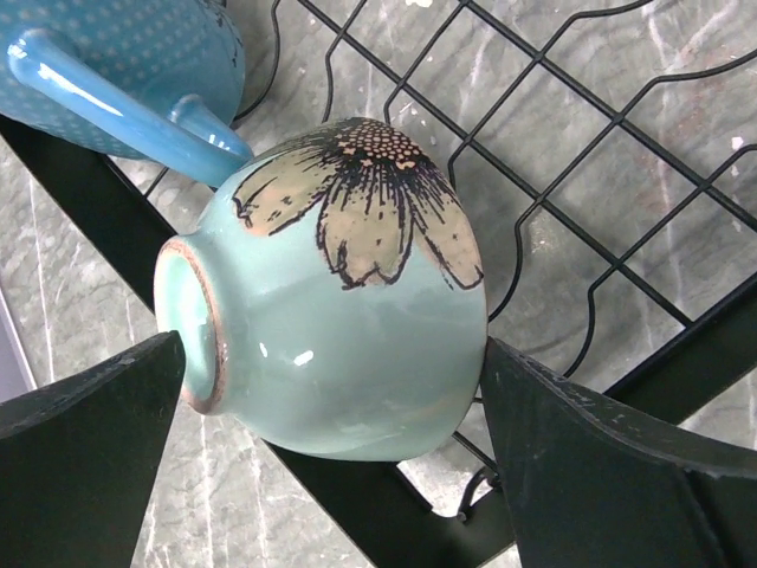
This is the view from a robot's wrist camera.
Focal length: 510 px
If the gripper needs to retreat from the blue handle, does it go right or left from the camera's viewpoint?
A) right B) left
A) right
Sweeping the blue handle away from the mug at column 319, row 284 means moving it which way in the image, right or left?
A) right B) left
B) left
